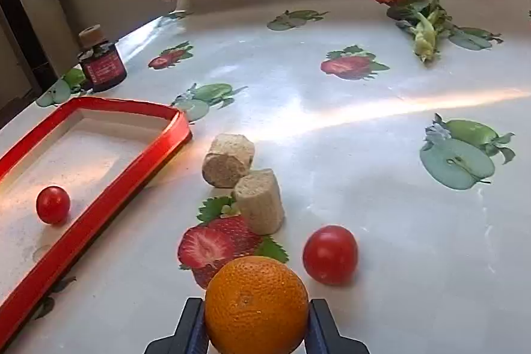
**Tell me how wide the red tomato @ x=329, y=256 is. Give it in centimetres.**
3.0 centimetres

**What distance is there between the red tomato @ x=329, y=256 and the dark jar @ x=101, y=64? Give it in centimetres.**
42.5 centimetres

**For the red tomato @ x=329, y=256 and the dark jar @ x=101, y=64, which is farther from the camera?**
the dark jar

